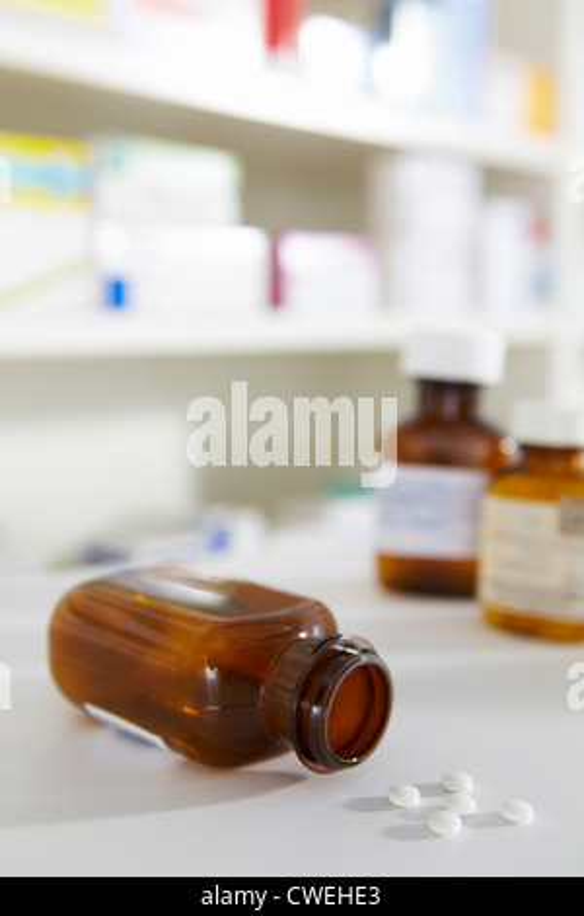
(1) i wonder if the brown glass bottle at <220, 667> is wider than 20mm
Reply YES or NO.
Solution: YES
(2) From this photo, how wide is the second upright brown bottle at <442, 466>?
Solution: Maybe 46mm.
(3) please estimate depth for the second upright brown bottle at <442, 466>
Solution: I'd say 604mm.
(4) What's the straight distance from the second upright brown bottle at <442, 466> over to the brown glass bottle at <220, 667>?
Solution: Close to 178mm.
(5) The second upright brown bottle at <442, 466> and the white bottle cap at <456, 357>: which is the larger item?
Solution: Larger one: the second upright brown bottle.
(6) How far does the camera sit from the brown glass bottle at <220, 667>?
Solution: Maybe 452mm.
